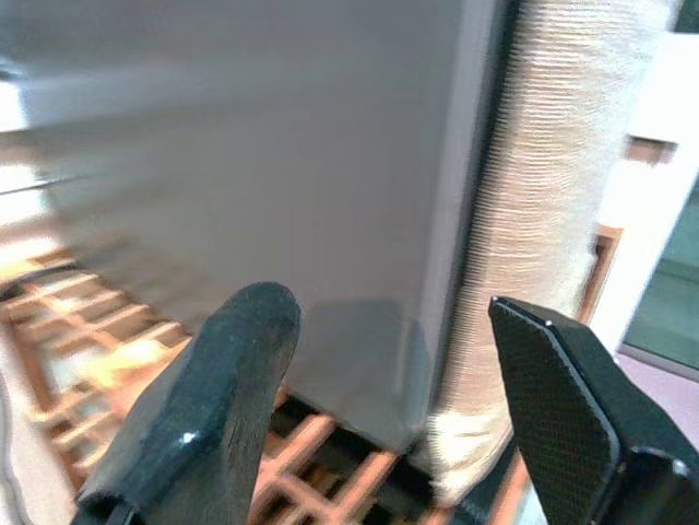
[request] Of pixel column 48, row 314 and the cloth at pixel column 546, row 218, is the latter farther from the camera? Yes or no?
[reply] No
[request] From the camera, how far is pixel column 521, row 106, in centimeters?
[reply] Maybe 15.1 centimeters.
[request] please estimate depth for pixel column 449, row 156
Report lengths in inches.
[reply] I'd say 6.7 inches.
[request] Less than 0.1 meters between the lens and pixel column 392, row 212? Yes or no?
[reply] No
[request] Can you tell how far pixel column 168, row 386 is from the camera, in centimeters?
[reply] Its depth is about 6.2 centimeters.
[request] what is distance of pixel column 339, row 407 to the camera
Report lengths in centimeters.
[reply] Its depth is about 28.7 centimeters.
